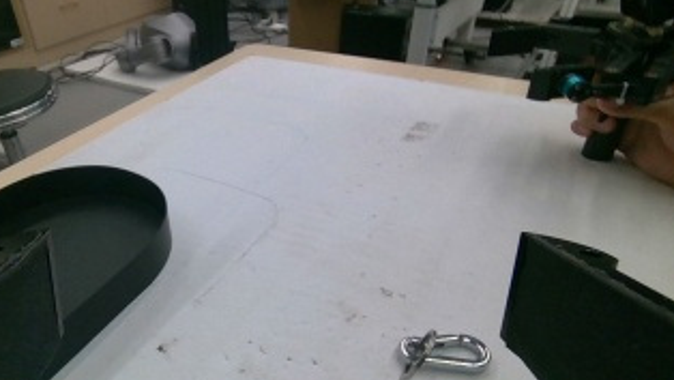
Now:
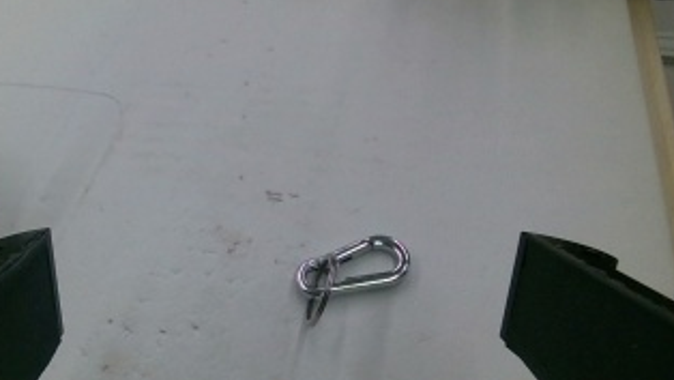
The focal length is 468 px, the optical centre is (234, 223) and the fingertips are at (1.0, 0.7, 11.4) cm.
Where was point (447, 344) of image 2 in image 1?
out of view
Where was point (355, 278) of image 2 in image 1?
[445, 356]
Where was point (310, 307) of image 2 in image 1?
[407, 368]
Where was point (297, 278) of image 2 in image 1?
[399, 346]
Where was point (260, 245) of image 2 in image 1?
[372, 321]
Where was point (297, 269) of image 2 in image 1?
[400, 342]
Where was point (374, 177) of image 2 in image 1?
[467, 297]
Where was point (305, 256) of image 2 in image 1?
[406, 335]
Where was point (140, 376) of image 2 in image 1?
out of view
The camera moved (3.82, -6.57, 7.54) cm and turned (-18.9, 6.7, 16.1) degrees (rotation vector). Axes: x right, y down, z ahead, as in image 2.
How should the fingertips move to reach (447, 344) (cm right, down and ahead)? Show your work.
Match in image 1: out of view, so can't triangulate
Depth by eye: about 17.9 cm
Right of the camera = (x - centre x) * depth / focal length = (447 - 234) * 17.9 / 468 = 8.1 cm
Down from the camera = (y - centre y) * depth / focal length = (344 - 223) * 17.9 / 468 = 4.6 cm
From the fingertips = (right, down, depth) - fingertips = (8.1, 4.6, 17.9) - (1.0, 0.7, 11.4) = (7.1, 3.9, 6.5) cm
Between the fingers? no
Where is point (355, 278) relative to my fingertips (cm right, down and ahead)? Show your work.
Match in image 1: (445, 356)
Lens distortion: small
Corrected for the turn = (445, 356) rotated by (18.9, -6.7, -16.1) degrees = (385, 146)
Disparity in y = 146 - 278 = -132 px
Pixels from centre = 146 - 223 = -77 px
Depth = (focal length * move down - pixels from centre * move ahead) / disparity = (468 * (-6.57) - (-77) * 7.54) / (-132) = (-3074.76 - (-580.58)) / (-132) = -2494.18 / (-132) = 18.9 cm
Right of the camera = (x - centre x) * depth / focal length = (355 - 234) * 18.9 / 468 = 4.9 cm
Down from the camera = (y - centre y) * depth / focal length = (278 - 223) * 18.9 / 468 = 2.2 cm
From the fingertips = (right, down, depth) - fingertips = (4.9, 2.2, 18.9) - (1.0, 0.7, 11.4) = (3.9, 1.5, 7.5) cm
Between the fingers? no
